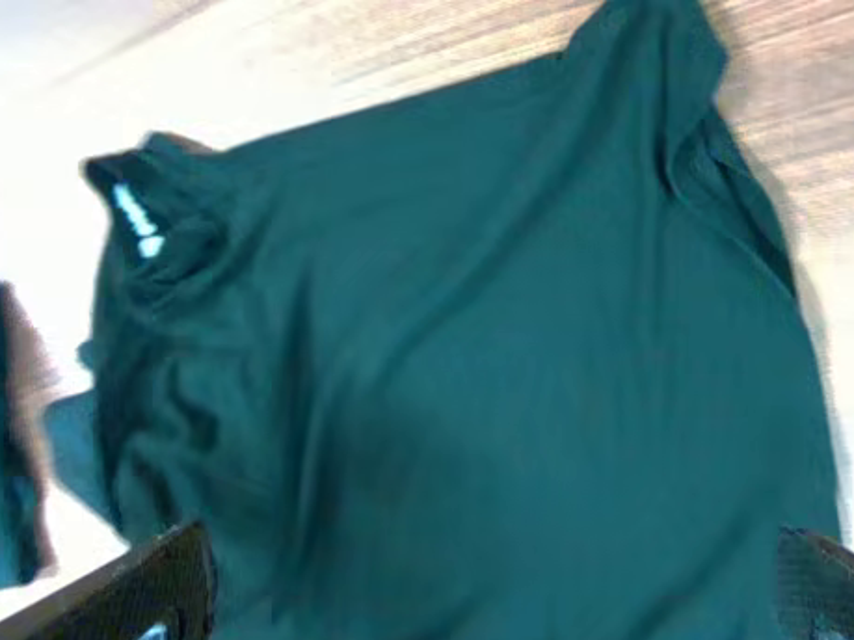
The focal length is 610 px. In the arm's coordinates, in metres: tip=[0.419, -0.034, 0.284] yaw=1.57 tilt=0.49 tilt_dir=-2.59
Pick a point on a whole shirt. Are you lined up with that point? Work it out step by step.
Whole shirt: pixel (471, 373)
Where the gripper would land: (631, 383)
Offset right in the image ≈ -0.105 m
Offset up in the image ≈ 0.003 m
Image right, in the arm's axes = (cos(yaw), sin(yaw)) = (cos(1.57), sin(1.57)) = (0.001, 1.000)
Image up, in the arm's axes = (-sin(yaw), cos(yaw)) = (-1.000, 0.001)
Move = offset right * image right + offset up * image up = -0.105 * (0.001, 1.000) + 0.003 * (-1.000, 0.001) = (-0.003, -0.105) m
Goal = tip + move = (0.419, -0.034) + (-0.003, -0.105) = (0.416, -0.139) m
Length of the move = sqrt((-0.003)^2 + (-0.105)^2) = 0.105 m
Lined up (within 0.02 m)? 0.105 >= 0.02, so no
